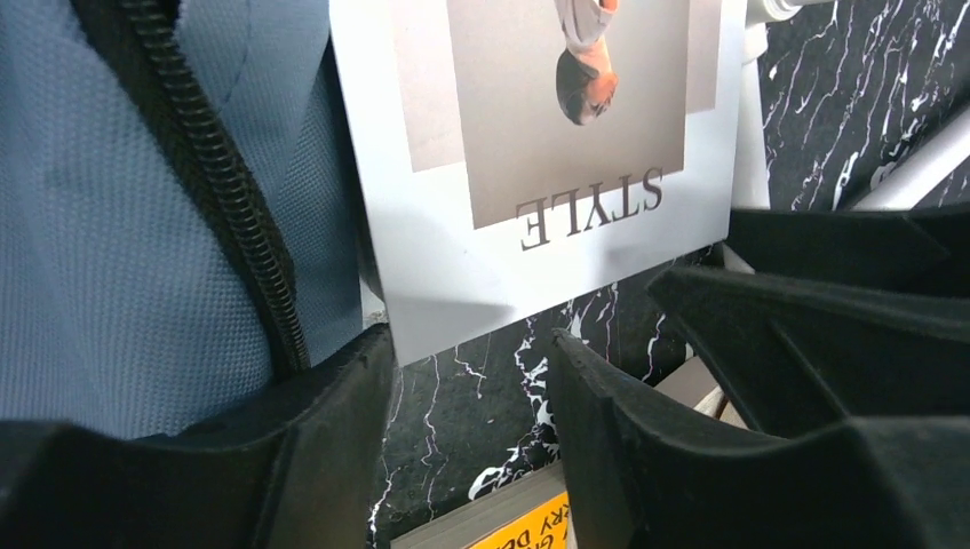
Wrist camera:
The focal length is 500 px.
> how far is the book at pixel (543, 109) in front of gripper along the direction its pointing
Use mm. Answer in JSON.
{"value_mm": 51}
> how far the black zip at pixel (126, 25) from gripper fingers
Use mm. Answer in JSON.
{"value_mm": 107}
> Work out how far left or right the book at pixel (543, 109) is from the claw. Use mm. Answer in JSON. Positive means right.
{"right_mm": 23}
